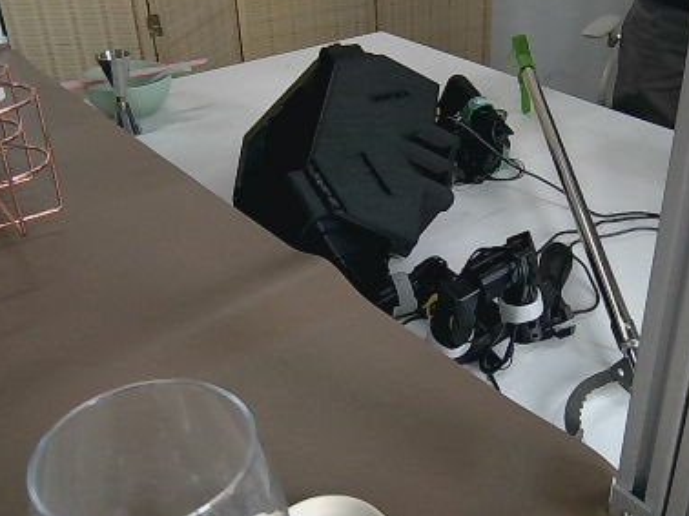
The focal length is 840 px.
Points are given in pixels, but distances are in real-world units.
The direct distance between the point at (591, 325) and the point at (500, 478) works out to 33.4 cm.
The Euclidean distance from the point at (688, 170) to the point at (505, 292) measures 34.9 cm.
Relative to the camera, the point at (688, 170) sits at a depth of 34.0 cm.
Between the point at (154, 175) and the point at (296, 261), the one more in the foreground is the point at (296, 261).
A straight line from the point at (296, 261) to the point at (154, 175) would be 24.5 cm long.
